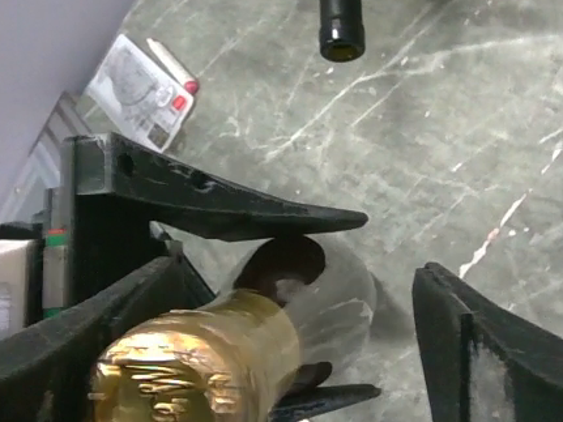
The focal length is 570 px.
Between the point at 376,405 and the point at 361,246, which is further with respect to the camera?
the point at 361,246

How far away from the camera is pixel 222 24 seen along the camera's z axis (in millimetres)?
556

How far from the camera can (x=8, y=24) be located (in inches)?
24.36

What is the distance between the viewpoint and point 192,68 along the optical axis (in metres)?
0.572

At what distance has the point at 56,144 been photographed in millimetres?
696

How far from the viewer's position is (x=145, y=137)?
591mm

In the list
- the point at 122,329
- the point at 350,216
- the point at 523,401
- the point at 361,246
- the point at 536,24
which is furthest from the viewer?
the point at 361,246

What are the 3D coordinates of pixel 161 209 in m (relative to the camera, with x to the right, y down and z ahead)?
(-0.042, 0.000, 0.203)

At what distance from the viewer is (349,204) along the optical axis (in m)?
0.426

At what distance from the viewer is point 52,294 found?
179 millimetres

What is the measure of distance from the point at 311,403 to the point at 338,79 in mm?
299

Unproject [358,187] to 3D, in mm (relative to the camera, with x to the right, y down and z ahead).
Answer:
(59, -18, 423)

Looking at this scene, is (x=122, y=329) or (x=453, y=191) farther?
(x=453, y=191)

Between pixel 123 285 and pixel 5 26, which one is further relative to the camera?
pixel 5 26

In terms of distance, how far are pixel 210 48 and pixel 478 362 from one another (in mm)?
516

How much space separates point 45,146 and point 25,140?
24 mm

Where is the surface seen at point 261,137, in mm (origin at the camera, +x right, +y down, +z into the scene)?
(-16, -64, 495)

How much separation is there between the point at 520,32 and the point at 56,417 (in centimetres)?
37.3

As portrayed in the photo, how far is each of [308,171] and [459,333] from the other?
1.183ft

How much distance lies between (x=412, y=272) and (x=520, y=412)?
320 millimetres

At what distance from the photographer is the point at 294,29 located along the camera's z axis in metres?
0.496

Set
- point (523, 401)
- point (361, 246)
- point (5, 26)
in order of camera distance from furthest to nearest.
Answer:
1. point (5, 26)
2. point (361, 246)
3. point (523, 401)

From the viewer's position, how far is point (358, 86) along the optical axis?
441 millimetres
